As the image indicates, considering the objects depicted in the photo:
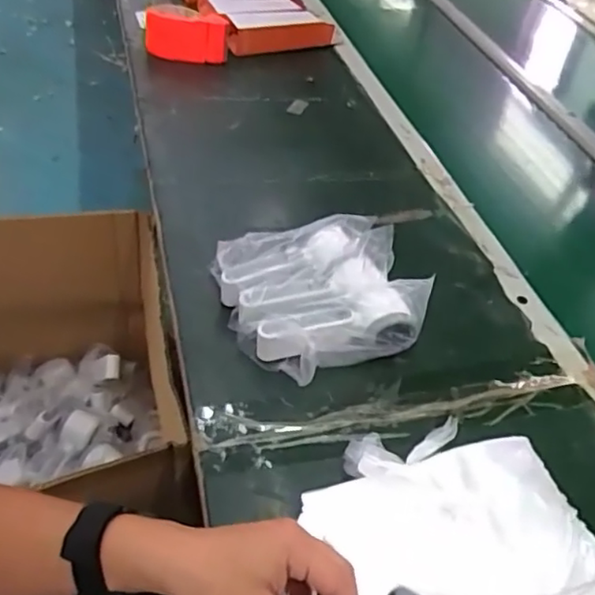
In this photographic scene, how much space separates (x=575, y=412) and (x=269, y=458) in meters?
0.31

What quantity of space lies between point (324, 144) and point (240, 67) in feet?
0.78

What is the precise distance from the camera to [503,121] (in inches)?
71.54

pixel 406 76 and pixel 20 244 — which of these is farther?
pixel 406 76

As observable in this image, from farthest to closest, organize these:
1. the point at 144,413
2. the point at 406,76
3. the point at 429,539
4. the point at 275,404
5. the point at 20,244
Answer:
the point at 406,76, the point at 144,413, the point at 20,244, the point at 275,404, the point at 429,539

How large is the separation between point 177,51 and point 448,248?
626 mm

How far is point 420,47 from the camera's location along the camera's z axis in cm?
196.8

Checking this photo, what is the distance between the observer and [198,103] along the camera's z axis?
38.89 inches

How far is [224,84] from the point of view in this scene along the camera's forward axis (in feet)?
3.40

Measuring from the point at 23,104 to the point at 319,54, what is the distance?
1.57 metres

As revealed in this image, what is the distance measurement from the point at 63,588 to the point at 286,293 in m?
0.35

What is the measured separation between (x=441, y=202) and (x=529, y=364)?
0.975 ft

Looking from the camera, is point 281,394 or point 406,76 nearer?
point 281,394

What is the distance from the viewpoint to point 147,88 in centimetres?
102.1

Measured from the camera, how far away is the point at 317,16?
119.7 centimetres

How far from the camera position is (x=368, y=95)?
1.08m

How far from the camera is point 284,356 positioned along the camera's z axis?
0.63m

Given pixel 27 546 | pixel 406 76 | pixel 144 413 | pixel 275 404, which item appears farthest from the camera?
pixel 406 76

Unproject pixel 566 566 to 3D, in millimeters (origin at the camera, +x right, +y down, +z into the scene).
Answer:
(208, 208, 473)

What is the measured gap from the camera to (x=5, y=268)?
0.94 metres

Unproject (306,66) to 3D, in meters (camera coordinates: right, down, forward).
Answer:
(0.017, -0.427, 1.135)

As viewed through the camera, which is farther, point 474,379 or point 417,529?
point 474,379

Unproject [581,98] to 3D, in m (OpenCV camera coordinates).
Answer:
(0.883, -0.618, 1.902)
